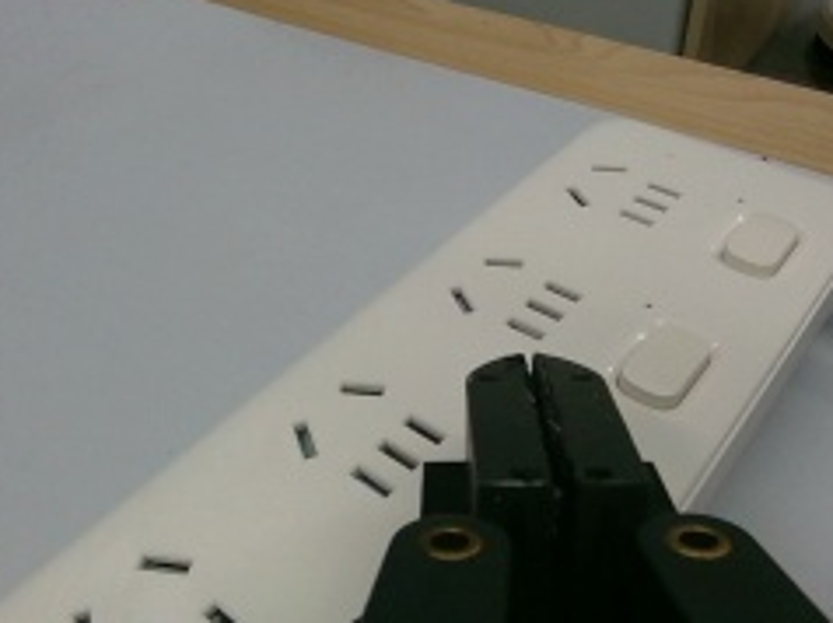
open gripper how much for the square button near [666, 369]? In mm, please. 12 millimeters.
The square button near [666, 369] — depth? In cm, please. 12.9 centimeters.
